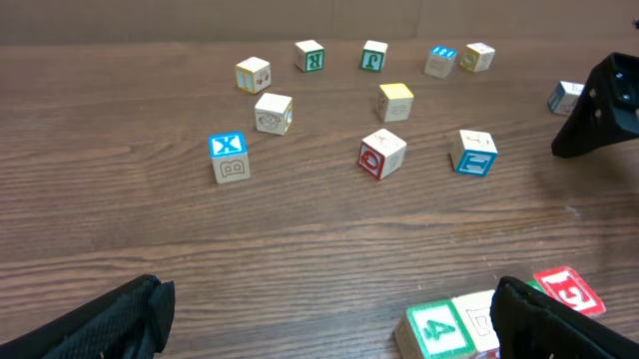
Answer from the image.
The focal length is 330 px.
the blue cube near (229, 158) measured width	29 millimeters
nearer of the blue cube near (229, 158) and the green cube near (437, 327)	the green cube
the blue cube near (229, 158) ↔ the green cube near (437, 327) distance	194 millimeters
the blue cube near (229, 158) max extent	41 millimeters
